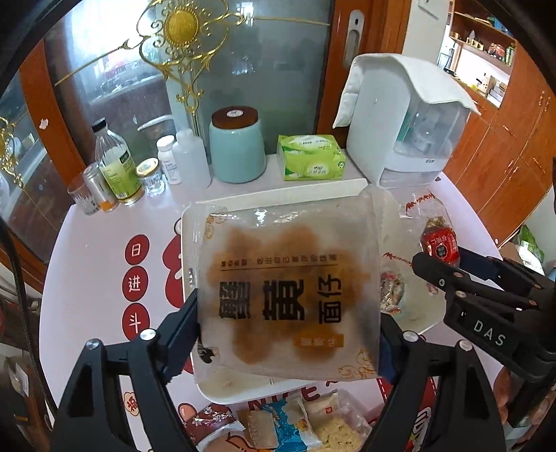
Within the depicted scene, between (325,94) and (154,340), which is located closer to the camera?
(154,340)

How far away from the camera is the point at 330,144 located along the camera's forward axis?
1.288 feet

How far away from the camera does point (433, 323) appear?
18.5cm

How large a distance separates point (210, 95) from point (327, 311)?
445mm

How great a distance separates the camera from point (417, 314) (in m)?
0.222

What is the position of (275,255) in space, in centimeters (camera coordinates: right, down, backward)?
(0.0, 0.9, -9.6)

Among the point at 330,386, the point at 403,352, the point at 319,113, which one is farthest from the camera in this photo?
the point at 319,113

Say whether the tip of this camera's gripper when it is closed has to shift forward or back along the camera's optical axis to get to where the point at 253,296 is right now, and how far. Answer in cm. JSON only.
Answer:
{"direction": "back", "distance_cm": 3.9}

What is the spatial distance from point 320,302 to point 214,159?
365 mm

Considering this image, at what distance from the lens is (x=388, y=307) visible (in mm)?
243

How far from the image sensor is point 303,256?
0.093m

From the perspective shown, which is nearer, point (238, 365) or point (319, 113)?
point (238, 365)

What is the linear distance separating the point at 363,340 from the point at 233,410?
0.233 metres

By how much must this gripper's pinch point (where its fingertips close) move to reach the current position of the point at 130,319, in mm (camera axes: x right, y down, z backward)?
(-224, 93, -122)

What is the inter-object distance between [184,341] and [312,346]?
5.5cm

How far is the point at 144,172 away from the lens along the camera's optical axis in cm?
34.7

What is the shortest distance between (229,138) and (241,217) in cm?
27.8

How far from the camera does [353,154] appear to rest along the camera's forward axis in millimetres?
445

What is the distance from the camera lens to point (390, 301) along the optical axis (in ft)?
0.797

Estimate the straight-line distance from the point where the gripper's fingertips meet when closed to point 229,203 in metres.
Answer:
0.183

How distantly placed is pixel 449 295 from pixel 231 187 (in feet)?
1.290

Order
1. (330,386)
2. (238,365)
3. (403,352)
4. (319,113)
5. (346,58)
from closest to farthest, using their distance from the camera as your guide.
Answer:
(403,352)
(238,365)
(330,386)
(346,58)
(319,113)

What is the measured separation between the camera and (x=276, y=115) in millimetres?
440

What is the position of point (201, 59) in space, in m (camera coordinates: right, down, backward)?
(-0.140, -0.327, -0.278)

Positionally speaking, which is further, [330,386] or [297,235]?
[330,386]

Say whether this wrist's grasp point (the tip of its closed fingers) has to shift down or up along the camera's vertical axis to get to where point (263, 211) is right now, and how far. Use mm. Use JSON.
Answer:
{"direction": "up", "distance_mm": 47}

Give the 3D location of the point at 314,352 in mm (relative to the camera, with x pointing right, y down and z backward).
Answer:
(16, 49, -79)
